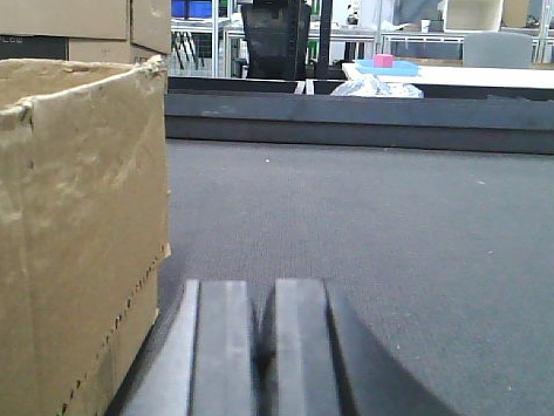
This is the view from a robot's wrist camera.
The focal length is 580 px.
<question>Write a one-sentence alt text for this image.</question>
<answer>A gripper's view across a dark surface with an open cardboard box on the left and a cluttered room behind.</answer>
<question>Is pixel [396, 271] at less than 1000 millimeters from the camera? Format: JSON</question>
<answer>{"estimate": true}</answer>
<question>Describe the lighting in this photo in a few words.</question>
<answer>Bright, fairly even indoor light</answer>
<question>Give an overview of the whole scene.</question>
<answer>A mostly empty dark surface fills the view, with an open cardboard box at the left and two gripper fingers at the bottom. Behind it are more cardboard boxes, metal shelving and a white tabletop holding a small pink block and a blue item.</answer>
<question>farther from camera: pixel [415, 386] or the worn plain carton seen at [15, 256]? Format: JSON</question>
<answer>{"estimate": "worn plain carton seen at [15, 256]"}</answer>
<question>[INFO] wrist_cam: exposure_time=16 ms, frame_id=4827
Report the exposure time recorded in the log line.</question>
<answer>The exposure time is 16 ms.</answer>
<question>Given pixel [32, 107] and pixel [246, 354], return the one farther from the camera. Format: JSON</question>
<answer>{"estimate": "pixel [32, 107]"}</answer>
